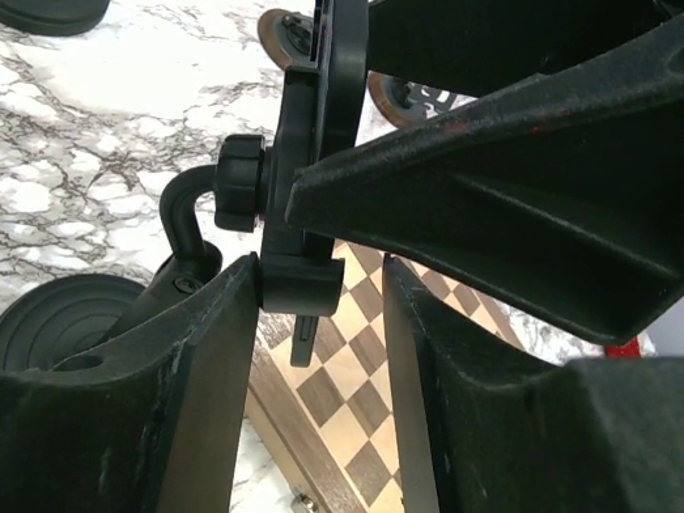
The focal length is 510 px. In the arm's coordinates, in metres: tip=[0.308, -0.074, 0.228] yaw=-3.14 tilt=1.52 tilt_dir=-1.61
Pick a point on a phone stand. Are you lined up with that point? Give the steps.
Phone stand: at (302, 285)
Going straight down, the gripper lands at: (320, 269)
Offset right in the image ≈ -0.008 m
Offset up in the image ≈ -0.009 m
Image right, in the arm's axes = (cos(yaw), sin(yaw)) = (cos(-3.14), sin(-3.14)) = (-1.000, -0.002)
Image up, in the arm's axes = (-sin(yaw), cos(yaw)) = (0.002, -1.000)
Move = offset right · image right + offset up · image up = -0.008 · (-1.000, -0.002) + (-0.009) · (0.002, -1.000) = (0.008, 0.009) m
New position = tip + move = (0.308, -0.074) + (0.008, 0.009) = (0.316, -0.065) m
Length of the move = √(0.008² + 0.009²) = 0.012 m
Lined up (within 0.02 m)? 0.012 < 0.02, so yes
